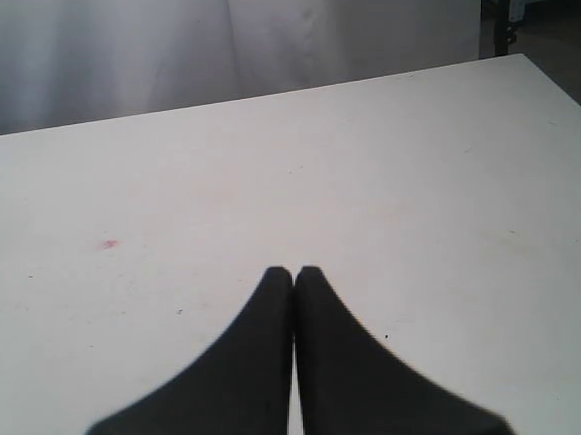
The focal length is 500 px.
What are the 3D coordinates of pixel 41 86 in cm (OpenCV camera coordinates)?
(-44.6, -23.6, 88.7)

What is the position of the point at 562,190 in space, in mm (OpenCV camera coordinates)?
(234, -24, 434)

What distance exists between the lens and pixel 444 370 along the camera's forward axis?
1.020 ft

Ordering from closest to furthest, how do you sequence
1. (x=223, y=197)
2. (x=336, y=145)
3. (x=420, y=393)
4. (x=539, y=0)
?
(x=420, y=393), (x=223, y=197), (x=336, y=145), (x=539, y=0)

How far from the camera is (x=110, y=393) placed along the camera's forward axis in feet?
1.099

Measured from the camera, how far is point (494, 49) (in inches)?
39.51

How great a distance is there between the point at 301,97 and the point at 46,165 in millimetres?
342

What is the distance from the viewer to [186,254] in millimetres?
439

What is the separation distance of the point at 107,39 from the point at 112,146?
0.317 metres

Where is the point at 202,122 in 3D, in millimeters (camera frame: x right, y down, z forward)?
(-118, -128, 663)

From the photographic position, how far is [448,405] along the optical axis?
0.062m

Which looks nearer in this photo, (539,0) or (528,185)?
(528,185)

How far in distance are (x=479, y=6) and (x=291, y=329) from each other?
0.937m

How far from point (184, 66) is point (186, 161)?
0.379 m

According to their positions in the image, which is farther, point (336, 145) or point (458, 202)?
point (336, 145)

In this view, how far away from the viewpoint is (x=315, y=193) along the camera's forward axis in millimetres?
486

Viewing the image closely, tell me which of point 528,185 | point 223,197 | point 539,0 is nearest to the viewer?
point 528,185

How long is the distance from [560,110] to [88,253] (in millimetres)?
510

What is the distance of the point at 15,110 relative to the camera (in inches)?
35.59

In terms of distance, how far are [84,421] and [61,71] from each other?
2.401ft

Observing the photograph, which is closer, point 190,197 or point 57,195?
point 190,197

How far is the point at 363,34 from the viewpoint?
88.3cm

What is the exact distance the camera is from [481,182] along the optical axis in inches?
18.12
